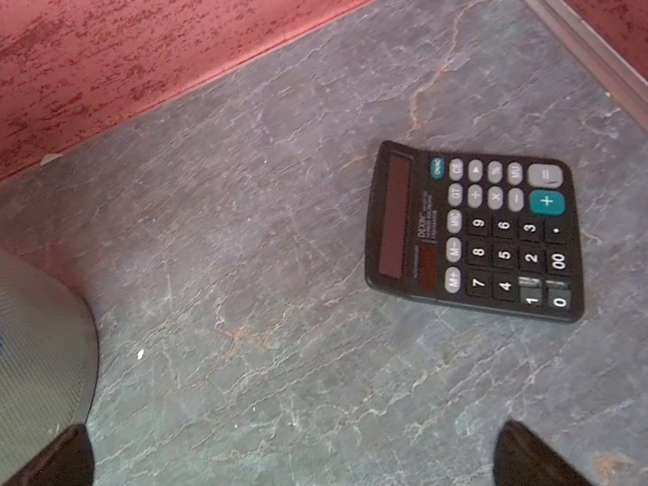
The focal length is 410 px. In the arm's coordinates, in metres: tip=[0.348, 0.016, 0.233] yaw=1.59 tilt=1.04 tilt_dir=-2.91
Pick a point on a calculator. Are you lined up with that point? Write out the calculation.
Calculator: pixel (477, 231)
Where the gripper would land if lowered vertically: (398, 466)
Offset right in the image ≈ 0.080 m
Offset up in the image ≈ 0.137 m
Image right, in the arm's axes = (cos(yaw), sin(yaw)) = (cos(1.59), sin(1.59)) = (-0.019, 1.000)
Image up, in the arm's axes = (-sin(yaw), cos(yaw)) = (-1.000, -0.019)
Move = offset right * image right + offset up * image up = 0.080 * (-0.019, 1.000) + 0.137 * (-1.000, -0.019) = (-0.139, 0.077) m
Target = tip + move = (0.348, 0.016) + (-0.139, 0.077) = (0.209, 0.093) m
Length of the move = sqrt((-0.139)^2 + 0.077^2) = 0.159 m
Lined up (within 0.02 m)? 0.159 >= 0.02, so no
